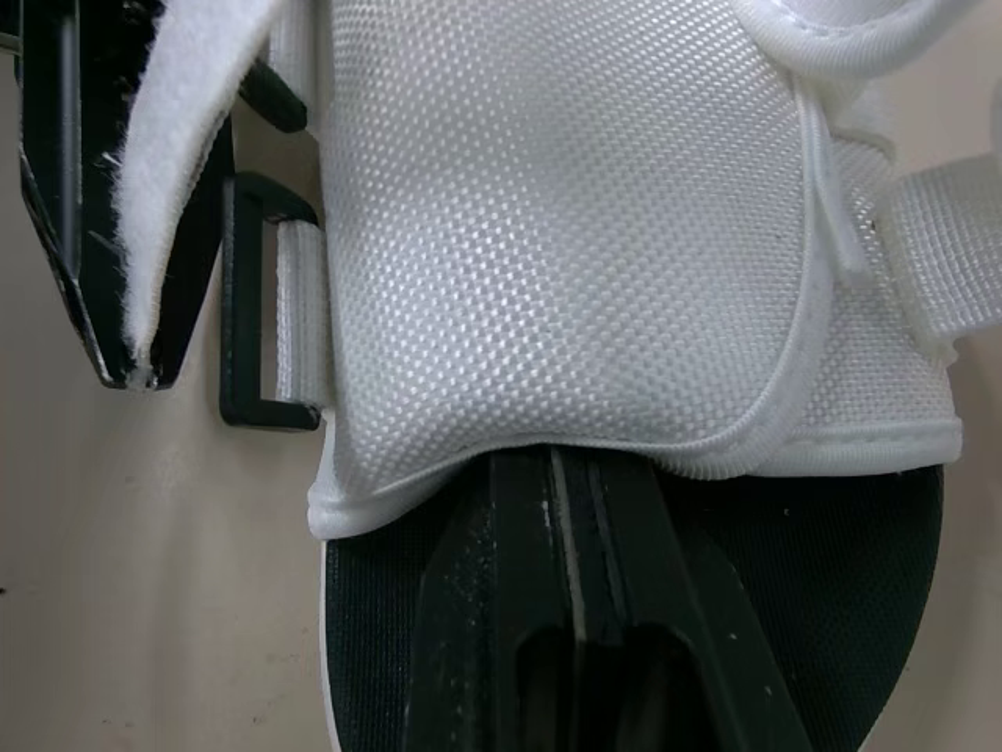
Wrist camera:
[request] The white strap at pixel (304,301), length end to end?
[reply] Approximately 25 mm.
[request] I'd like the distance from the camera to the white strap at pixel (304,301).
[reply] Approximately 86 mm.
